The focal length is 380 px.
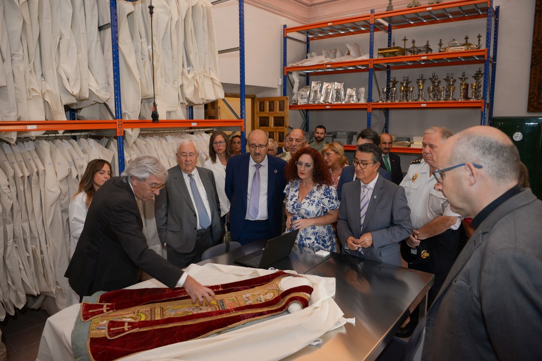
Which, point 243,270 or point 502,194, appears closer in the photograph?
point 502,194

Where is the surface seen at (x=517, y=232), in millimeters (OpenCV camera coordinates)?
(717, 152, 1096)

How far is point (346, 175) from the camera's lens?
3504 mm

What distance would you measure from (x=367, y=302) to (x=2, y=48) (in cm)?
290

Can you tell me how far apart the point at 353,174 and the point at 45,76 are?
8.73 feet

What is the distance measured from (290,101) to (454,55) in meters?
3.09

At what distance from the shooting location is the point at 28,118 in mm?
2779

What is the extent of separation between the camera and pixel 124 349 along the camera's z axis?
59.2 inches

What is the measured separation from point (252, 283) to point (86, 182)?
1.79m

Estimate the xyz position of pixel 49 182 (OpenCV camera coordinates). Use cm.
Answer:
(-180, 2, 305)

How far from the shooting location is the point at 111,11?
3076 millimetres

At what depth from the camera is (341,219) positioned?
280 centimetres

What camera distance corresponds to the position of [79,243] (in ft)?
7.57

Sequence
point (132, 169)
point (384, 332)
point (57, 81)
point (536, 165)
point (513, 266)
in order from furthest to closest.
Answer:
point (536, 165) → point (57, 81) → point (132, 169) → point (384, 332) → point (513, 266)

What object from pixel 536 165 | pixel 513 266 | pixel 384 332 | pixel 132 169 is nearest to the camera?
pixel 513 266

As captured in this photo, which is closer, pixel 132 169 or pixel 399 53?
pixel 132 169

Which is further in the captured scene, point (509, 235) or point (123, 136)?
point (123, 136)

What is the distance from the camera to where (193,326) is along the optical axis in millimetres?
1644

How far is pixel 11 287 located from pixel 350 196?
8.98ft

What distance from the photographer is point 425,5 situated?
615 centimetres

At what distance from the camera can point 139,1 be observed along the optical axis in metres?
3.46

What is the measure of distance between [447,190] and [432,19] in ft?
19.5

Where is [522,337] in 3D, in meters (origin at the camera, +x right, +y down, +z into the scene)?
(0.71, 0.44, 1.06)
